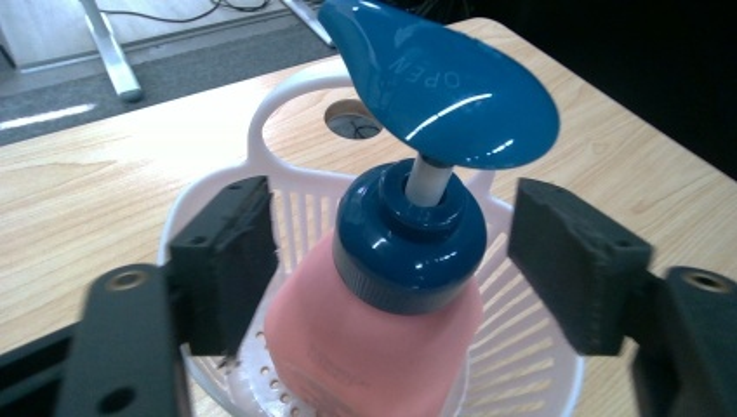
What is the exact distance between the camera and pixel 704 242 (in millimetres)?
275

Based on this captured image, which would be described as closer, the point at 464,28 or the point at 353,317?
the point at 353,317

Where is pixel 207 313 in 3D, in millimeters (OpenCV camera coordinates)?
(-30, 20, 72)

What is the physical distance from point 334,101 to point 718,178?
13.23 inches

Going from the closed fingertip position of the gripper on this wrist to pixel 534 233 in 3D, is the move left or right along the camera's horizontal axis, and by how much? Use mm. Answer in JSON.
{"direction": "right", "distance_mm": 29}

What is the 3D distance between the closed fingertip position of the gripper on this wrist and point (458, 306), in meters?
0.03

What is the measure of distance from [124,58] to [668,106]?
1.51 m

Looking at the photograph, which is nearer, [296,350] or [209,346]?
[209,346]

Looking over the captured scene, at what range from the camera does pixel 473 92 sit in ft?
0.20

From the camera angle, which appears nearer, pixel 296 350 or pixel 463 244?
pixel 463 244

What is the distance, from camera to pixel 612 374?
0.21 metres

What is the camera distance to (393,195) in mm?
85

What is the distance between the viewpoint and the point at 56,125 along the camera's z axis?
1.08m

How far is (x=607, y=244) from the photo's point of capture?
0.07 m

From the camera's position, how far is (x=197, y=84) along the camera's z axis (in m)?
1.25

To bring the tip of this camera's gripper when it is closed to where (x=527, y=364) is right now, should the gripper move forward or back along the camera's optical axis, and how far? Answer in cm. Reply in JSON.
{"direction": "forward", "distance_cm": 2.7}

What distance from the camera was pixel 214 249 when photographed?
0.07 m

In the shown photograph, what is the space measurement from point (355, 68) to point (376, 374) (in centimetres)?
8.1

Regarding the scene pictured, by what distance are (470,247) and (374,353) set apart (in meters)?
0.04

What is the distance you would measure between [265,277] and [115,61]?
1.46m

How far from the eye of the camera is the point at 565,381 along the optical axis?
112mm

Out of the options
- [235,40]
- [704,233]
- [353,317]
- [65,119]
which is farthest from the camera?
[235,40]

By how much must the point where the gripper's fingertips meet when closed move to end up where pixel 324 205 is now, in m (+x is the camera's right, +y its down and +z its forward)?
(-0.029, -0.007, 0.047)

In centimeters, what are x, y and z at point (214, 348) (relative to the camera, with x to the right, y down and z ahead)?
(-3.0, 2.8, 7.3)

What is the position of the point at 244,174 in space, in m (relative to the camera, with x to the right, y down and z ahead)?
(-0.048, -0.013, 0.148)

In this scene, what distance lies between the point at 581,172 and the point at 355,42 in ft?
0.98

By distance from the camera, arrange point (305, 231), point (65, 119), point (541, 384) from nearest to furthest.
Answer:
point (541, 384), point (305, 231), point (65, 119)
